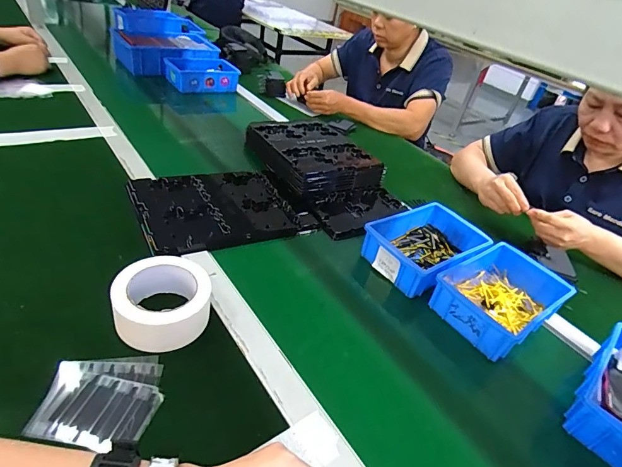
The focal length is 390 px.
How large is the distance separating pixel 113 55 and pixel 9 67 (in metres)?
0.260

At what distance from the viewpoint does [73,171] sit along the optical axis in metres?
0.681

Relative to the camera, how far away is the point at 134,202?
24.94 inches

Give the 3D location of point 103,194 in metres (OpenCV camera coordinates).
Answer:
(-0.346, -0.066, 0.645)

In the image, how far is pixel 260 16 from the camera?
2.002 meters

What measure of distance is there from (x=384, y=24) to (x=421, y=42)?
148 millimetres

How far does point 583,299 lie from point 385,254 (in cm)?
40.1

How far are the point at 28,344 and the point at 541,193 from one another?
3.323 feet

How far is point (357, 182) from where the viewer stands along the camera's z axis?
2.628 feet

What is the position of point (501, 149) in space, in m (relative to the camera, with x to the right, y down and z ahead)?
(0.486, -0.215, 0.989)

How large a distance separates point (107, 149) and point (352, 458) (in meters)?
0.669

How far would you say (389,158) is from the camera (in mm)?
984

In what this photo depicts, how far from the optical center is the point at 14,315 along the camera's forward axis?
0.450 metres

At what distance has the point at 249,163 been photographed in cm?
93.9

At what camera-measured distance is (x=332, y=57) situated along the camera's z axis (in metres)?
1.325

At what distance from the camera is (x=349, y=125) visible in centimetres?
107.7

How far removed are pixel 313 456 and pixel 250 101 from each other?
968 mm

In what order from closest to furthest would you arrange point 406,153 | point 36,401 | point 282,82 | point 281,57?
1. point 36,401
2. point 406,153
3. point 282,82
4. point 281,57

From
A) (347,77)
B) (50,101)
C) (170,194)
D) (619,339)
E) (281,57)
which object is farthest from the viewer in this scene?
(281,57)

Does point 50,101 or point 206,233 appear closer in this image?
point 206,233

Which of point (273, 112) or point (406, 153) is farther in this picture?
point (273, 112)

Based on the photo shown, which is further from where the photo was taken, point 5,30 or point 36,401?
point 5,30

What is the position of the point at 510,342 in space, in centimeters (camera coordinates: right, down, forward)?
(25.9, 14.1, 50.3)
